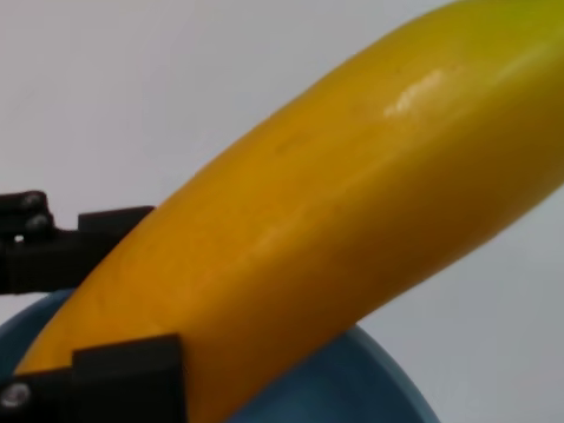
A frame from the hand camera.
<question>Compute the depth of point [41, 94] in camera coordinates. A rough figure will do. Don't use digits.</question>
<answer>fifty centimetres</answer>
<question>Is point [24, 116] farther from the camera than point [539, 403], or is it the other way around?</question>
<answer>point [24, 116]</answer>
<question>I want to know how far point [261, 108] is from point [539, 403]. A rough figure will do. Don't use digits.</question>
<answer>twenty-three centimetres</answer>
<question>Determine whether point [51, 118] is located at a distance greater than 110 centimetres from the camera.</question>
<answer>no</answer>
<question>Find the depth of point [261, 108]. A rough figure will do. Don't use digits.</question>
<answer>forty-four centimetres</answer>
